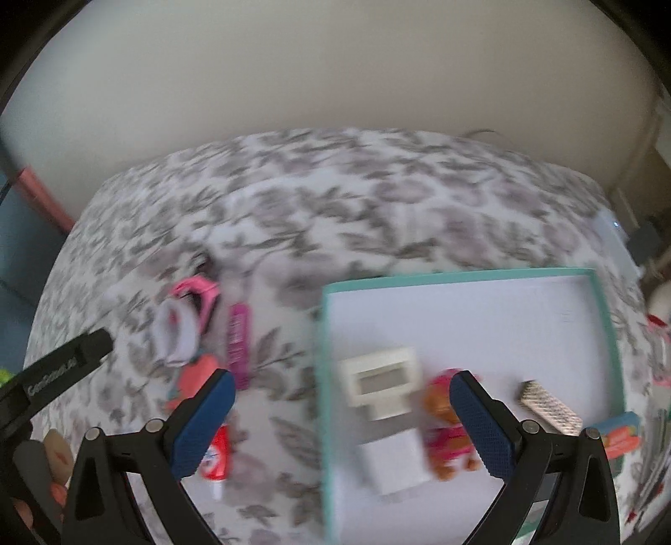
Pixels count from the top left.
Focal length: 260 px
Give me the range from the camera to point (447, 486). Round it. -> 15 cm
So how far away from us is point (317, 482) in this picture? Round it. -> 17 cm
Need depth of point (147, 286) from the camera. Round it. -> 27 cm
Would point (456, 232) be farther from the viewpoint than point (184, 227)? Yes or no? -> no
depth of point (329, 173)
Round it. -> 30 cm
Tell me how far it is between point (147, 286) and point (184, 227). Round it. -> 9 cm
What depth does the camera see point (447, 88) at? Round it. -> 28 cm
